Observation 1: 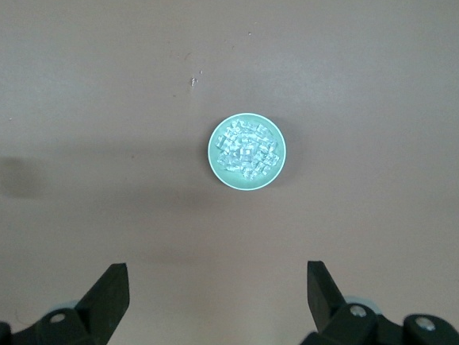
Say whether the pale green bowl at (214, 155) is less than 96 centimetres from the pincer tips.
Yes.

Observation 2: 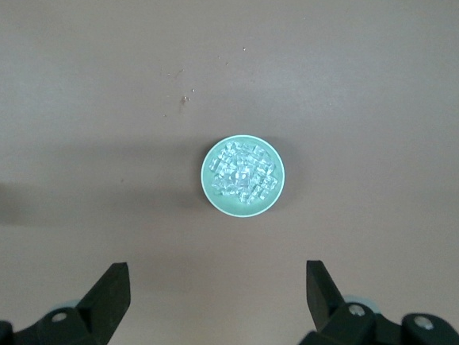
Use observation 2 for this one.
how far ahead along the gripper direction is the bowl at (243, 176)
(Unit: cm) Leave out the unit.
35.4

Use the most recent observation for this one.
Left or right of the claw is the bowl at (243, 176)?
right

